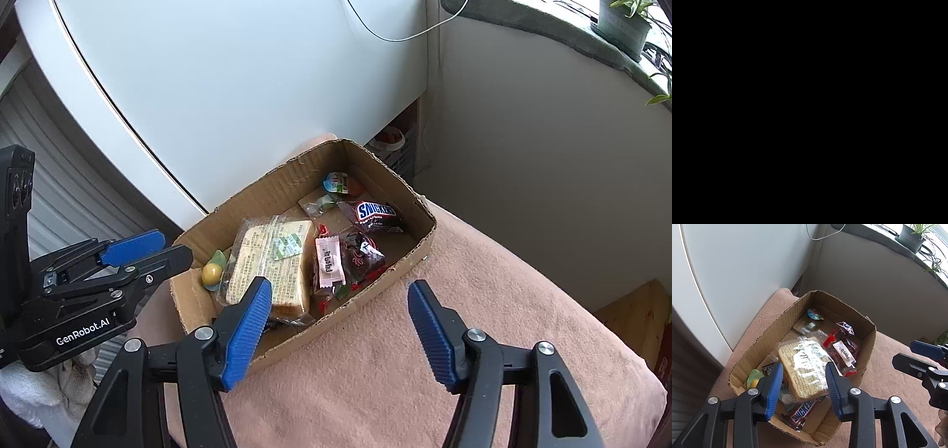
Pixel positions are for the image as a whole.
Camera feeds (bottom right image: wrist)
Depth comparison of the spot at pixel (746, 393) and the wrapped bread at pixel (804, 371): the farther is the wrapped bread at pixel (804, 371).
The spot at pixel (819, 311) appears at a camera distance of 0.33 m.
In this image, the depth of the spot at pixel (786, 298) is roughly 0.34 m.
